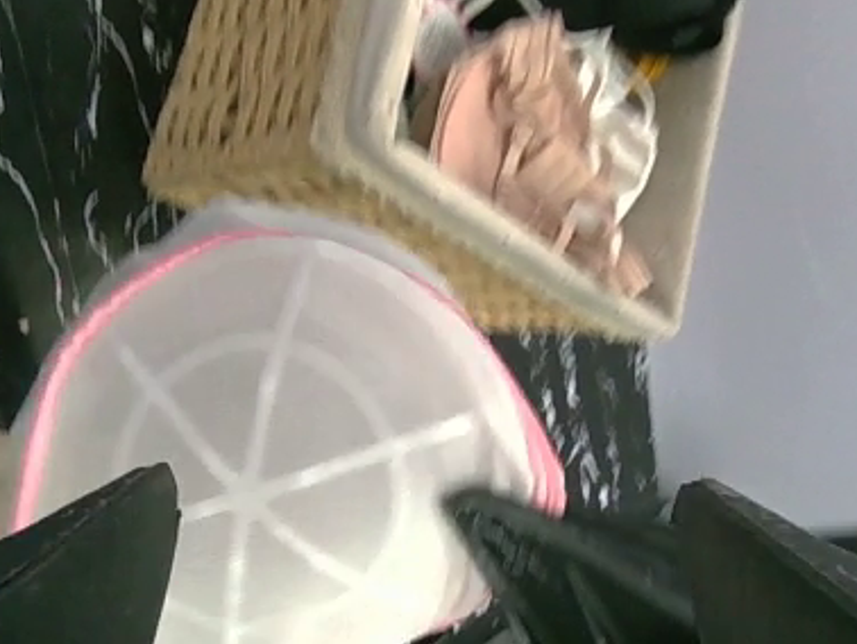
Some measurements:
[request] Please check if the fingers are aligned to the wicker basket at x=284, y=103 within 4.7 cm. Answer yes or no.
[reply] No
[request] Along the approach axis only, how far from the fingertips to the wicker basket? A rough figure will do. Answer in a sentence.
[reply] The along-axis distance from the fingertips to the wicker basket works out to 26 cm.
